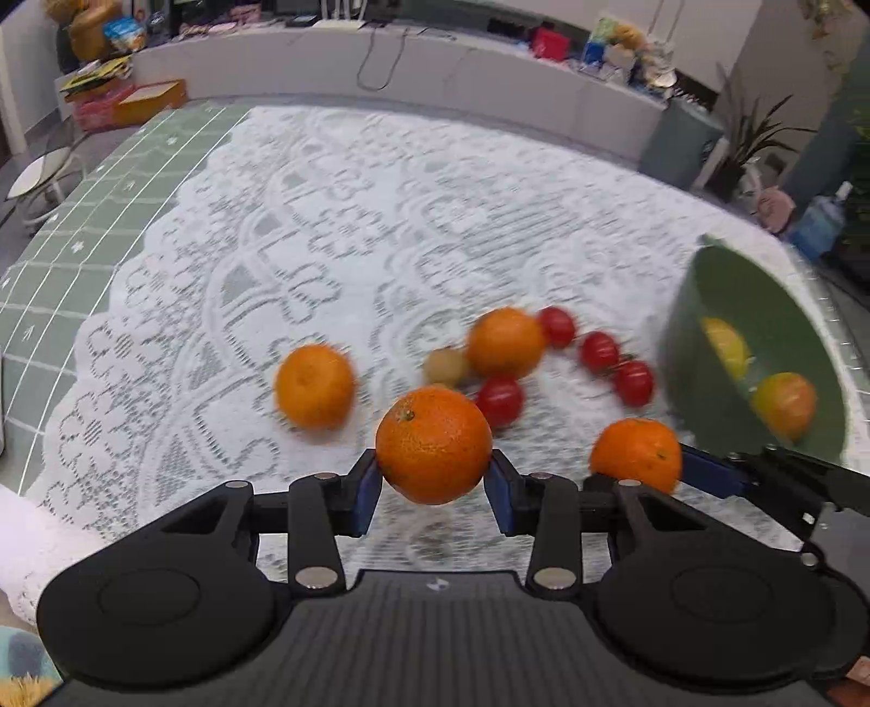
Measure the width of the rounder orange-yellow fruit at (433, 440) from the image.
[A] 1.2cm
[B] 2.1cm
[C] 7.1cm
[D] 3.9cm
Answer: [D]
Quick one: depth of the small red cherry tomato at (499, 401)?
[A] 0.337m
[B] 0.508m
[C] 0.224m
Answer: [C]
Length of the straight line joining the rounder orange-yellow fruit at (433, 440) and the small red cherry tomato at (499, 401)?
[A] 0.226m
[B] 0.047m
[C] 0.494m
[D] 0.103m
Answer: [D]
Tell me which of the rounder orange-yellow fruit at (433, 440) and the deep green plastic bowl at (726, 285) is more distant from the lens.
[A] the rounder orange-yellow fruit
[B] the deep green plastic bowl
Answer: [B]
